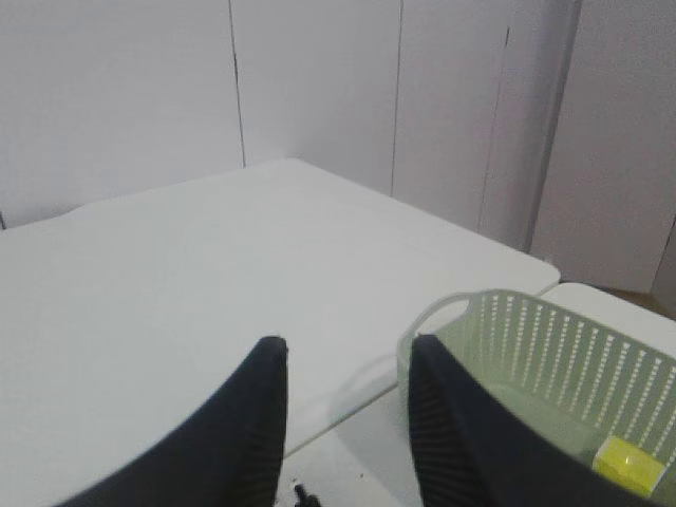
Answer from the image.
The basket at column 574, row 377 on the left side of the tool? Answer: no
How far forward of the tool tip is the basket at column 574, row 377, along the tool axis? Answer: approximately 25.0 centimetres
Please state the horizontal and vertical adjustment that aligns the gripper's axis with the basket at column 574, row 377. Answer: right 18.4 centimetres / down 18.3 centimetres
